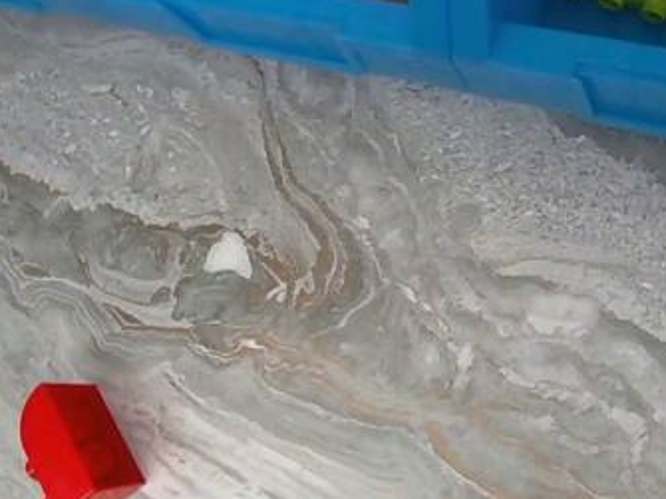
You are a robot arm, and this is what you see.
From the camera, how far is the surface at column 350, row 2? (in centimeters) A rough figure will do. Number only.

25

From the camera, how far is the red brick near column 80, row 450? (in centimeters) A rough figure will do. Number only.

29

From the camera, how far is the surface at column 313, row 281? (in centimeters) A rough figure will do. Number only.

30

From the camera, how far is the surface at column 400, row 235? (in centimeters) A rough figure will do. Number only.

29

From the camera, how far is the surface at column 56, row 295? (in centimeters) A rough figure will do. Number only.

34

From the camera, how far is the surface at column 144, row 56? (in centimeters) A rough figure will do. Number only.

35

